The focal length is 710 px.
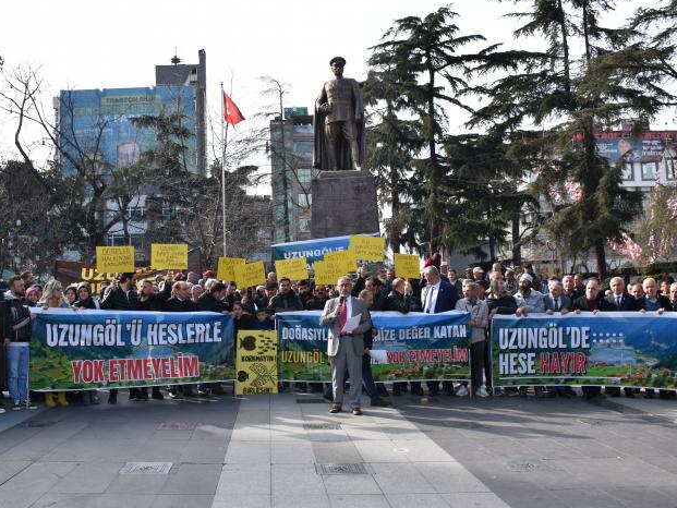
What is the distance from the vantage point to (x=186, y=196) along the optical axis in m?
39.0

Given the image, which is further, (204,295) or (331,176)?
(331,176)

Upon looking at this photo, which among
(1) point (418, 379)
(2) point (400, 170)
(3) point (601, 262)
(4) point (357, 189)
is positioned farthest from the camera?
(2) point (400, 170)

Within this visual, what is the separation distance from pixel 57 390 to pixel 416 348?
207 inches

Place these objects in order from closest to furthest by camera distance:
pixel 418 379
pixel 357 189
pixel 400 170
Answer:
pixel 418 379 < pixel 357 189 < pixel 400 170

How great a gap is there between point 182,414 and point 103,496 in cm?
371

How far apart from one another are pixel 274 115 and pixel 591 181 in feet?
64.3

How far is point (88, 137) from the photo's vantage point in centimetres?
5881

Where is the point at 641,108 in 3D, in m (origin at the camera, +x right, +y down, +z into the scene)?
(10.32, -4.96, 24.97)

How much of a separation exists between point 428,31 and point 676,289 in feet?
69.5

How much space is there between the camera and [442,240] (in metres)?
30.3

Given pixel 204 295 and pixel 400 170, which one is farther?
pixel 400 170

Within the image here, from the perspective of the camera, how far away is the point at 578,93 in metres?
26.1

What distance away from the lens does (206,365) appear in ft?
34.7

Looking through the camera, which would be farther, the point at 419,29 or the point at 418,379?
the point at 419,29

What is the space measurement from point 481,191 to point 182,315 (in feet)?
72.9

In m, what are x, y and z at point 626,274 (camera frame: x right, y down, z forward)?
(12.17, 0.86, 30.87)

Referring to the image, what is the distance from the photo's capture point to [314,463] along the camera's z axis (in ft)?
21.7

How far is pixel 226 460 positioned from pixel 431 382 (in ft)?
16.4

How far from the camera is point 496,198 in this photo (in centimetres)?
3071

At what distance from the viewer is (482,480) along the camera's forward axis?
6.14m

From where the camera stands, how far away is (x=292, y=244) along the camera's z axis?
14.3m

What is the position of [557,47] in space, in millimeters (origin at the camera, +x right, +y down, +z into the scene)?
(8761, -8281, 29189)
